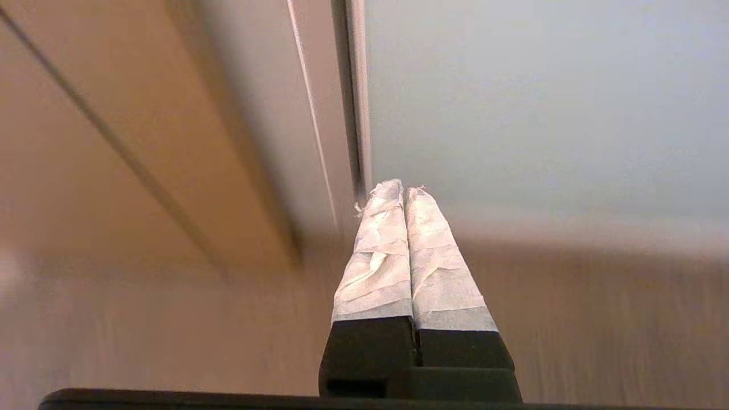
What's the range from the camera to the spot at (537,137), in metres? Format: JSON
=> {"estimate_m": 0.589}
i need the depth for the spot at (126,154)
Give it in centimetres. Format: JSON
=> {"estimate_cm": 49.2}
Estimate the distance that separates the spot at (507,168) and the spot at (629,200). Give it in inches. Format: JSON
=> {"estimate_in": 10.3}
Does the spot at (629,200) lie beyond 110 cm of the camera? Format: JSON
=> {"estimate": false}
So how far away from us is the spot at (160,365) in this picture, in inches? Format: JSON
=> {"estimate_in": 28.2}
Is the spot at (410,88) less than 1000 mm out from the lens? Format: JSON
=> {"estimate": true}
